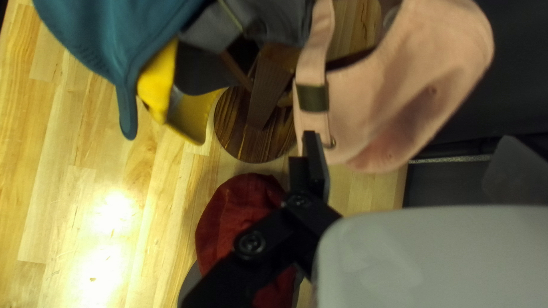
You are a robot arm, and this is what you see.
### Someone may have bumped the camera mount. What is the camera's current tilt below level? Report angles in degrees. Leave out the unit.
82

